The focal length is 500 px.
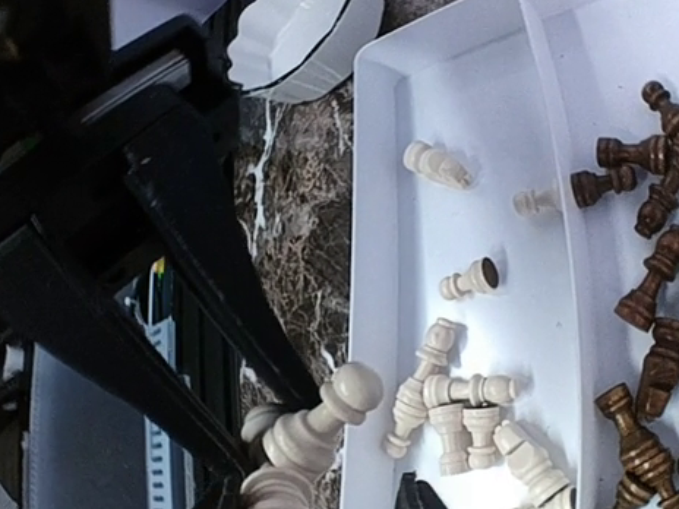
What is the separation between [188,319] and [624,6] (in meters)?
0.368

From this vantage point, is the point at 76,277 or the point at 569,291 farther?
the point at 569,291

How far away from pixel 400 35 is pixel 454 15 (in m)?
0.034

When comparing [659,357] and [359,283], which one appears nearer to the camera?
[659,357]

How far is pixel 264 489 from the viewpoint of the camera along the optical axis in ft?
0.298

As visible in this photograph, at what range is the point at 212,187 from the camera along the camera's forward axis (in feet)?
0.342

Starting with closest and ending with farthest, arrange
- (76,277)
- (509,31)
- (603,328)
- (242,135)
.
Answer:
(76,277), (603,328), (509,31), (242,135)

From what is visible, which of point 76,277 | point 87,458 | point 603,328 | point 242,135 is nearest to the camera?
point 76,277

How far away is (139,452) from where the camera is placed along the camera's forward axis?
38.3cm

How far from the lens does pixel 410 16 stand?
31.2cm

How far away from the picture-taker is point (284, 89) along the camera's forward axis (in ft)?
1.084

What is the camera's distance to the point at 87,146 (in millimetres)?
98

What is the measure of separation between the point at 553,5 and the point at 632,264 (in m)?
0.142

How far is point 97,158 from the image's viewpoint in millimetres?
98

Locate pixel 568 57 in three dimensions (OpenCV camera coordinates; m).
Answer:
(0.116, -0.098, 0.221)

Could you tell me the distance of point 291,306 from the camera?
0.311 m

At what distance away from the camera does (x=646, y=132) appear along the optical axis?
0.188 m

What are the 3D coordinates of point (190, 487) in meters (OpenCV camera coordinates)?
(-0.106, 0.169, 0.325)

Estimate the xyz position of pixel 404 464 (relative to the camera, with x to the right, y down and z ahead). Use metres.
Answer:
(0.032, 0.101, 0.226)

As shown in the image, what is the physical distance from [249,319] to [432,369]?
13.8 cm

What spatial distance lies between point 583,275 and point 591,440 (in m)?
0.064

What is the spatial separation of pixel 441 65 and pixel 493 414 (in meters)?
0.196

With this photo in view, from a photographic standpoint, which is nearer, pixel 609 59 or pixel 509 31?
pixel 609 59
